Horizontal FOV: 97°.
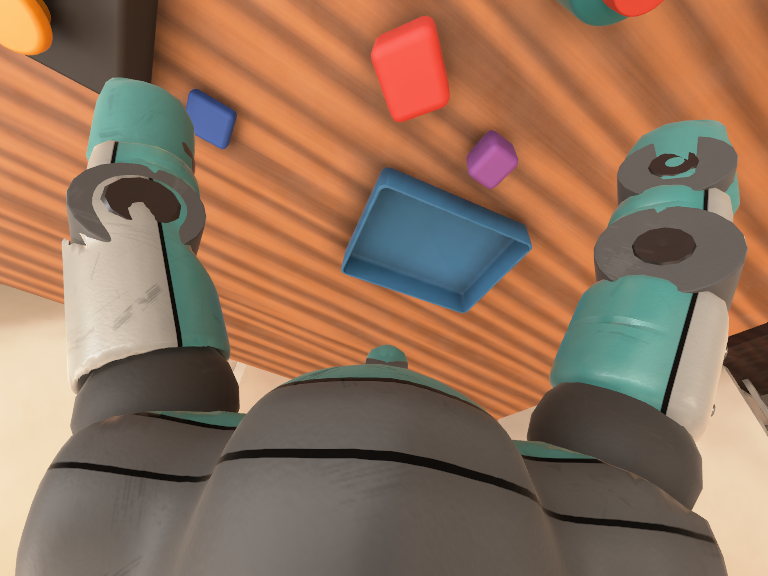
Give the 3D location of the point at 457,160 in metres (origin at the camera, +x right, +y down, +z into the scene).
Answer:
(0.090, -0.155, 0.418)

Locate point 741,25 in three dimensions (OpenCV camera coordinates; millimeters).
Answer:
(315, -232, 303)

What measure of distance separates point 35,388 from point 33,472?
280 millimetres

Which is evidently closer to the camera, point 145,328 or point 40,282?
point 145,328

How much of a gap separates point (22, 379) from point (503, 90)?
170.9 centimetres

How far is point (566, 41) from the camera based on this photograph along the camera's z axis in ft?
1.05

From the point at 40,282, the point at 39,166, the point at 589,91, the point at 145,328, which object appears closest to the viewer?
the point at 145,328

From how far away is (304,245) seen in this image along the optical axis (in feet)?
1.79

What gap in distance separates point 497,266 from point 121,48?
0.49 m

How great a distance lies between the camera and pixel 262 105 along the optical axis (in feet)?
1.27

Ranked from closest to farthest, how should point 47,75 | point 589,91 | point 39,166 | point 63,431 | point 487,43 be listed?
point 487,43, point 589,91, point 47,75, point 39,166, point 63,431

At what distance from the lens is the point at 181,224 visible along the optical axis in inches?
2.78

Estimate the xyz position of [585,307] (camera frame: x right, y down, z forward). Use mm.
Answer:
(40, 4, 69)

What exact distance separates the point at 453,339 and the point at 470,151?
410 mm

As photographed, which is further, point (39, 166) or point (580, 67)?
point (39, 166)

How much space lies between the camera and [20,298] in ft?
4.33

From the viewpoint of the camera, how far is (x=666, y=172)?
76mm

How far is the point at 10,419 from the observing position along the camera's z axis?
3.724 ft

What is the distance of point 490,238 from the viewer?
19.64 inches

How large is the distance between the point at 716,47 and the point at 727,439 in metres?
1.37

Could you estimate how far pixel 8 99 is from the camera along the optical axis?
16.03 inches

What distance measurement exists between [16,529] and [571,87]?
5.645ft

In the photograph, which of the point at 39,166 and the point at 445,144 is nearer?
the point at 445,144
